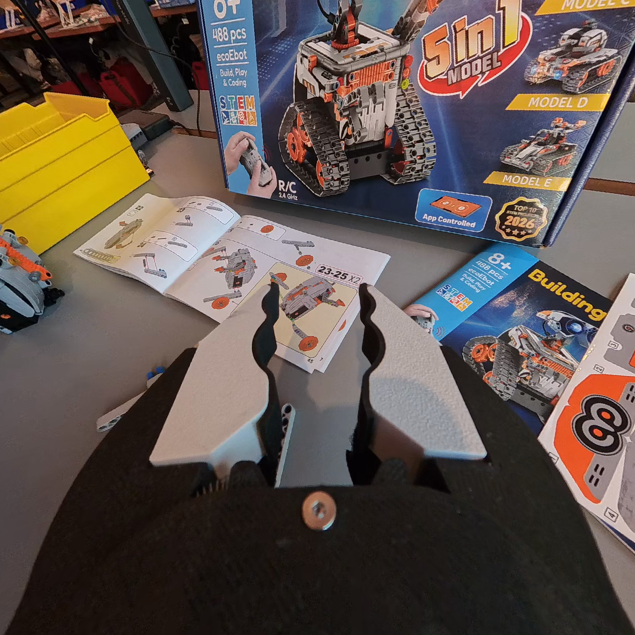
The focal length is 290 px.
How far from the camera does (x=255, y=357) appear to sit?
90mm

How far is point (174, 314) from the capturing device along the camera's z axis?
273 millimetres

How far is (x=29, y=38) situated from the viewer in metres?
2.843

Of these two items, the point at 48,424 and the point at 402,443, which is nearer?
the point at 402,443

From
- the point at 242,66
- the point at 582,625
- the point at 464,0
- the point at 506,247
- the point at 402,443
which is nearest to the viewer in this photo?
the point at 582,625

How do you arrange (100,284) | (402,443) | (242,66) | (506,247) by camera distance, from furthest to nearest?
1. (100,284)
2. (242,66)
3. (506,247)
4. (402,443)

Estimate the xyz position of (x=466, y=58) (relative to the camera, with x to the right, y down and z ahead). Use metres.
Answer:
(0.092, -0.160, 0.172)

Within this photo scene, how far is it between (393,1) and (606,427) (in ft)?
0.929

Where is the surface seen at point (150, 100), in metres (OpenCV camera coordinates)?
(-1.727, -2.254, 2.977)

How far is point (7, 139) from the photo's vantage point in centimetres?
43.9

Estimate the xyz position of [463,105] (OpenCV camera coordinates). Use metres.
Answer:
(0.096, -0.140, 0.184)

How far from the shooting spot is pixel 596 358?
0.573 feet

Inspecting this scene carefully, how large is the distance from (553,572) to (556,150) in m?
0.220

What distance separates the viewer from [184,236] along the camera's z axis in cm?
30.9

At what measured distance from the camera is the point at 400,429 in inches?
2.66

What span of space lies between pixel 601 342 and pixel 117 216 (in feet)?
1.725

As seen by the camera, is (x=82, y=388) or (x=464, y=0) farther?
(x=82, y=388)

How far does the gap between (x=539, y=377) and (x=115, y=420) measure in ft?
0.960

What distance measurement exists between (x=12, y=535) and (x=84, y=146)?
0.402 m

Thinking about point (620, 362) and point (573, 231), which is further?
point (573, 231)

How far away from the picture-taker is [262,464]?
18.0 centimetres

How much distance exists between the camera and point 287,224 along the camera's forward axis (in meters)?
0.314

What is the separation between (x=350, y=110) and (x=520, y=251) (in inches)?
6.87
